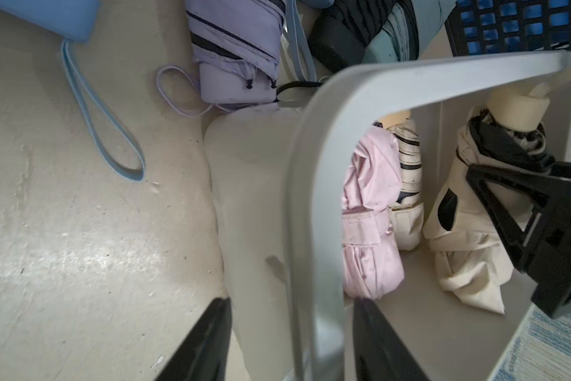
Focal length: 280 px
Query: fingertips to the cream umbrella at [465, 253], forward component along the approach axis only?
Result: 12.7 cm
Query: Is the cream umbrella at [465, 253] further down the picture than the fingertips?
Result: no
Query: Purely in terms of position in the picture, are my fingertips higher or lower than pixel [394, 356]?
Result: higher
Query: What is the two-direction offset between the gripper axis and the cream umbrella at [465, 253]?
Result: right by 15.8 cm, then down by 10.3 cm
